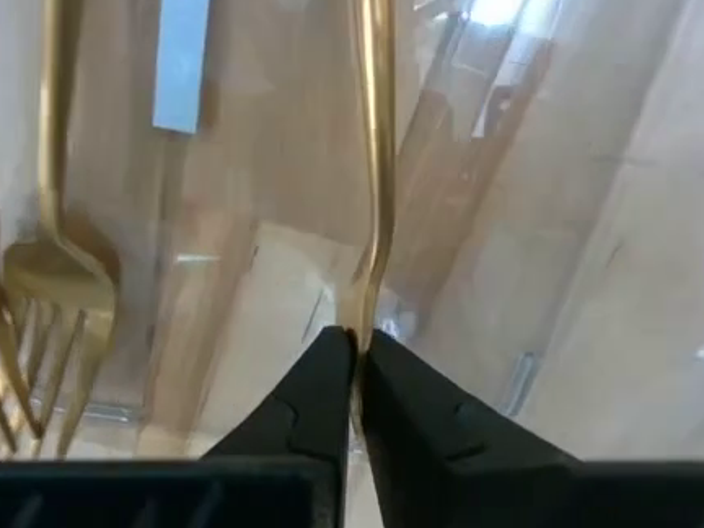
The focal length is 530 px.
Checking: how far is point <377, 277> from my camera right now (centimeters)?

Around 12.9 cm.

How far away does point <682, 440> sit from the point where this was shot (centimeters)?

Around 15.5 cm.

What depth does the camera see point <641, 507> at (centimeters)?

Around 3.7 cm.

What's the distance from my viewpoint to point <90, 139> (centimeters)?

Around 10.9 cm.

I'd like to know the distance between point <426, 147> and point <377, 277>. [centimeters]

Around 3.3 cm.

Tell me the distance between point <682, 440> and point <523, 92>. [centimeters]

Around 11.1 cm.

